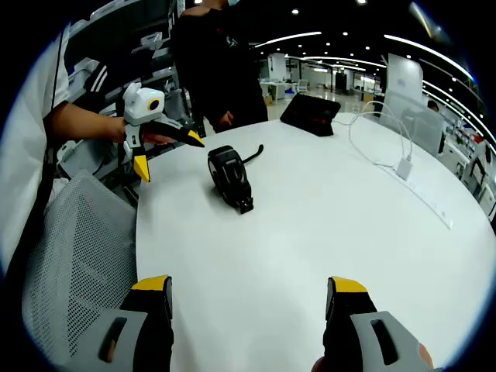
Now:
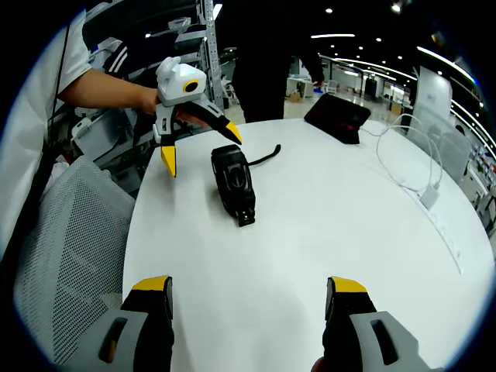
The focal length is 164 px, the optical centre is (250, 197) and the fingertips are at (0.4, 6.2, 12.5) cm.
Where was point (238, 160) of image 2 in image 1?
[233, 157]
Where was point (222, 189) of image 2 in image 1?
[222, 183]
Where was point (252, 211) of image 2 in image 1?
[250, 200]
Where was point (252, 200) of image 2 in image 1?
[248, 190]
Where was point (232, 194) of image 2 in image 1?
[231, 186]
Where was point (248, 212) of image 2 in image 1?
[246, 200]
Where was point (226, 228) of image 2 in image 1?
[228, 216]
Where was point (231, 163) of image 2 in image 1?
[228, 160]
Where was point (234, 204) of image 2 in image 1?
[234, 195]
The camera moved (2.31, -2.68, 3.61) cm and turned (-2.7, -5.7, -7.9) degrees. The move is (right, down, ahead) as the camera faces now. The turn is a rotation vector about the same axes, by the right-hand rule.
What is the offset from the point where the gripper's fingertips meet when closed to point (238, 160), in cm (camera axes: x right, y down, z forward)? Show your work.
Same point in image 1: (233, 157)
Lens distortion: small
With the camera's turn undone = (233, 157) rotated by (2.7, 5.7, 7.9) degrees = (255, 148)
Disparity in x = 255 − 238 = 17 px
Pixels from centre = 255 − 250 = 5 px
Depth = (focal length × move right − pixels from centre × move ahead) ÷ disparity = (164 × 2.31 − 5 × 3.61) ÷ 17 = (378.84 − 18.05) ÷ 17 = 360.79 ÷ 17 = 21.2 cm
Right of the camera = (x − centre x) × depth ÷ focal length = (238 − 250) × 21.2 ÷ 164 = -1.6 cm
Down from the camera = (y − centre y) × depth ÷ focal length = (160 − 197) × 21.2 ÷ 164 = -4.8 cm
Offset = (right, down, depth) − fingertips = (-1.6, -4.8, 21.2) − (0.4, 6.2, 12.5) = (-2.0, -11.0, 8.7) cm
Would closing now pinch that exact spot? no
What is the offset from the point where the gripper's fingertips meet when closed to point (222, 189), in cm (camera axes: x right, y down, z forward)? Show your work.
Same point in image 1: (222, 183)
Lens distortion: small
With the camera's turn undone = (222, 183) rotated by (2.7, 5.7, 7.9) degrees = (241, 173)
Disparity in x = 241 − 222 = 19 px
Pixels from centre = 241 − 250 = -9 px
Depth = (focal length × move right − pixels from centre × move ahead) ÷ disparity = (164 × 2.31 − (-9) × 3.61) ÷ 19 = (378.84 − (-32.49)) ÷ 19 = 411.33 ÷ 19 = 21.6 cm
Right of the camera = (x − centre x) × depth ÷ focal length = (222 − 250) × 21.6 ÷ 164 = -3.7 cm
Down from the camera = (y − centre y) × depth ÷ focal length = (189 − 197) × 21.6 ÷ 164 = -1.1 cm
Offset = (right, down, depth) − fingertips = (-3.7, -1.1, 21.6) − (0.4, 6.2, 12.5) = (-4.1, -7.3, 9.1) cm
Would closing now pinch that exact spot? no
